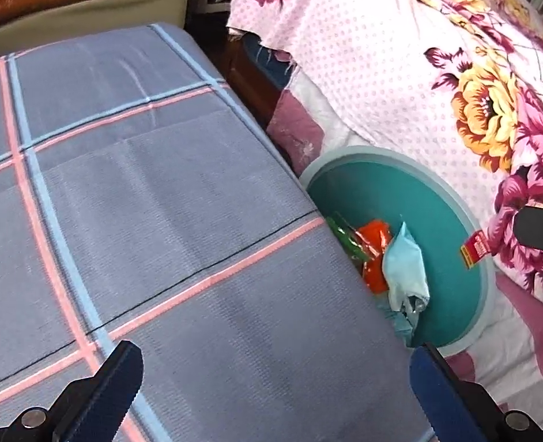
Q1. Which is nearer to us in this shot, the surface at (293, 116) or the surface at (23, 163)? Tell me briefly.
A1. The surface at (23, 163), by the look of it.

Q2. The surface at (147, 30) is how far from the camera? Tell me briefly.
A2. Approximately 33.4 centimetres.

Q3. How far is the surface at (476, 367) from where the picture was taken? Tell me briefly.
A3. About 41.5 centimetres from the camera.

